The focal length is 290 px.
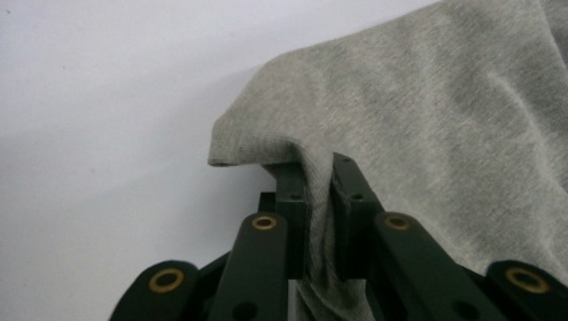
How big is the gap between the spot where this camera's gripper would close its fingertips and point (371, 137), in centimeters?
3.0

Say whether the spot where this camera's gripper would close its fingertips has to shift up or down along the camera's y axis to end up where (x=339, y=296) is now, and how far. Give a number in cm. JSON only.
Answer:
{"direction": "down", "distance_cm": 3.0}

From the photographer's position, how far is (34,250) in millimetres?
129

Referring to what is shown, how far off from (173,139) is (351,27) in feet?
0.502

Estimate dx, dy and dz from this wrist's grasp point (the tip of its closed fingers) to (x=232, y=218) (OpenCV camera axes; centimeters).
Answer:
(-3.6, 2.2, 3.3)

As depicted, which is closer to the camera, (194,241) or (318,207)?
(318,207)

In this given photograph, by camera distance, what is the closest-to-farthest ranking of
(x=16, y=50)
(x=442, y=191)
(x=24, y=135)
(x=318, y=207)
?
(x=318, y=207), (x=442, y=191), (x=24, y=135), (x=16, y=50)

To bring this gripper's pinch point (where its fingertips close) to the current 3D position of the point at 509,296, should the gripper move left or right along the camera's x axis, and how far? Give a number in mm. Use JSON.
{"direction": "right", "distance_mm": 33}

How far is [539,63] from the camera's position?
0.135 meters

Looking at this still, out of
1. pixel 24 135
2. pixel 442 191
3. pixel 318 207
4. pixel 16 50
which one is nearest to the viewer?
pixel 318 207

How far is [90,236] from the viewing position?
13.4cm

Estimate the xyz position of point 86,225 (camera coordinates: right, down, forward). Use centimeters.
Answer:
(-9.3, 3.0, 13.6)

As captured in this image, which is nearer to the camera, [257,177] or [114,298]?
[114,298]

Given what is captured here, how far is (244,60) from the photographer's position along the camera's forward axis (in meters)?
0.189

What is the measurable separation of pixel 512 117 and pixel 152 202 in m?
0.172

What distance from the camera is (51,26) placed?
0.591 ft

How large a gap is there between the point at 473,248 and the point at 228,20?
0.645 feet

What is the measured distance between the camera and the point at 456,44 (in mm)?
141

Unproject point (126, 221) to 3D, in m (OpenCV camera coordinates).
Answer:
(-0.076, 0.029, 0.139)

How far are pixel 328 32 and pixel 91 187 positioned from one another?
0.590ft

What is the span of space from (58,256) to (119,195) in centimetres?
3.5

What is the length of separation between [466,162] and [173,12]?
0.199 metres

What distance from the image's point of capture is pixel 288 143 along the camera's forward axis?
0.275ft

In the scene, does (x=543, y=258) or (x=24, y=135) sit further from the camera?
(x=24, y=135)

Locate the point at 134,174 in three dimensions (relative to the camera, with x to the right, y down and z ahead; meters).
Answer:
(-0.077, 0.007, 0.149)

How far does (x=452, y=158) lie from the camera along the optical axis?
0.123 m

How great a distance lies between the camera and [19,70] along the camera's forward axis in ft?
0.540
